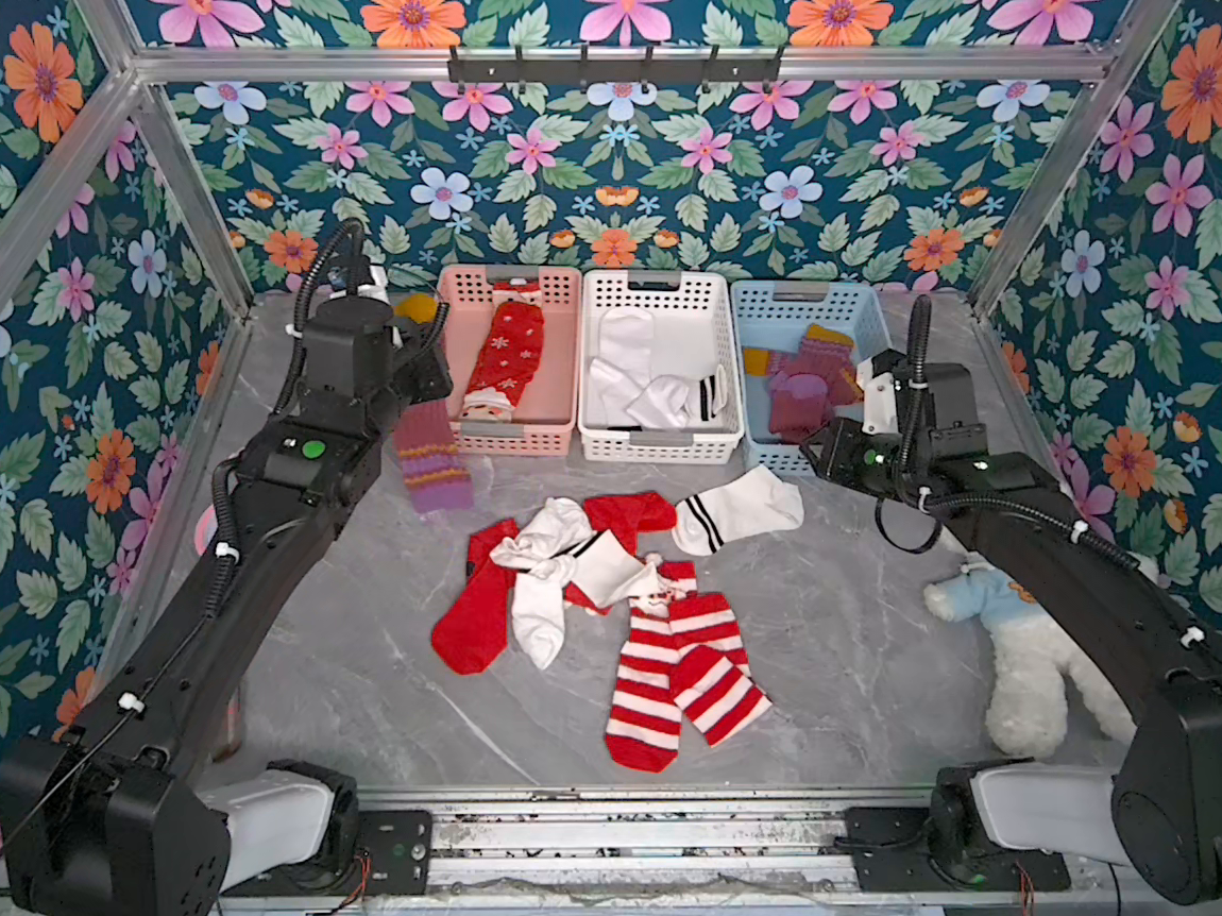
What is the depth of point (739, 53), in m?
0.951
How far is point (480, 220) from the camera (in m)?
1.156
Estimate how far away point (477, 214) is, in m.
1.143
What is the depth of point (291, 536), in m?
0.503
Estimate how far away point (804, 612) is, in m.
0.911
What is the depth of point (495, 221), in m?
1.157
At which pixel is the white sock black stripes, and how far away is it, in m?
(712, 389), 1.077 m
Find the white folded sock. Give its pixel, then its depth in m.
(759, 502), 0.991 m
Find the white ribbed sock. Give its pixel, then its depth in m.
(558, 550), 0.921 m
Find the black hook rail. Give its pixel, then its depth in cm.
(646, 69), 93.2 cm
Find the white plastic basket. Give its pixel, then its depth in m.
(657, 383), 1.103 m
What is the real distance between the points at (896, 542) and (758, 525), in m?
0.267
